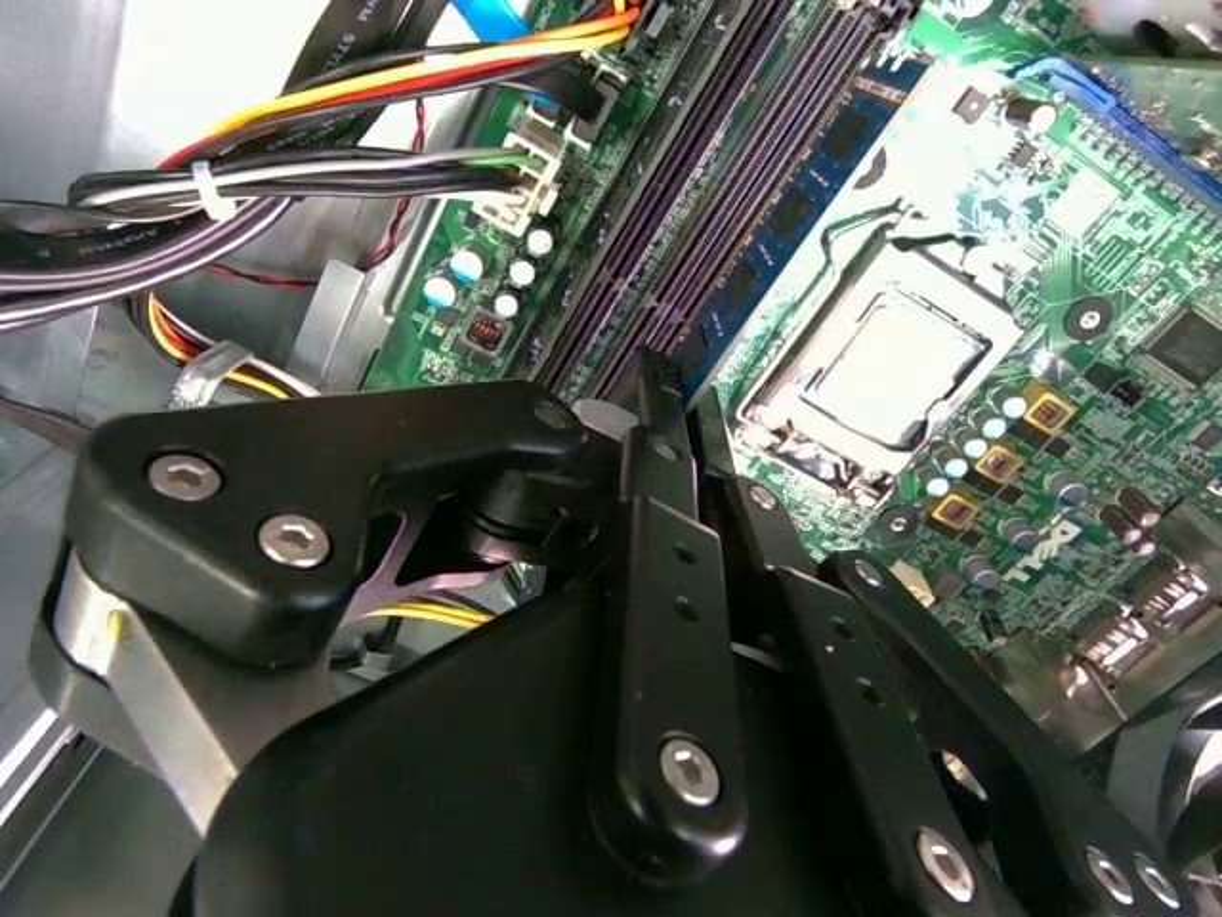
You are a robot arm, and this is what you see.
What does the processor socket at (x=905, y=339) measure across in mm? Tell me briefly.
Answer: Around 65 millimetres, I'd say.
